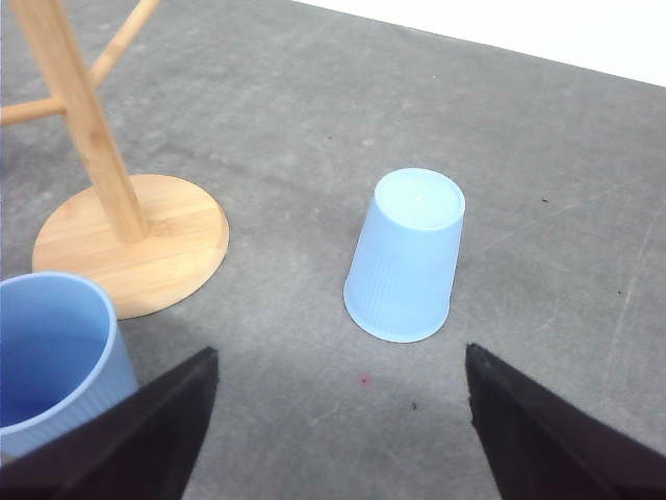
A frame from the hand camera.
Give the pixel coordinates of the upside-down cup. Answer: (406, 261)
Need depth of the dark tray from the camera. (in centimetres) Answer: This photo doesn't show any dark tray.
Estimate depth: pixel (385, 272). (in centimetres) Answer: 30.7 cm from the camera.
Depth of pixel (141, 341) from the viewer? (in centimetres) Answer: It's 33.7 cm away.
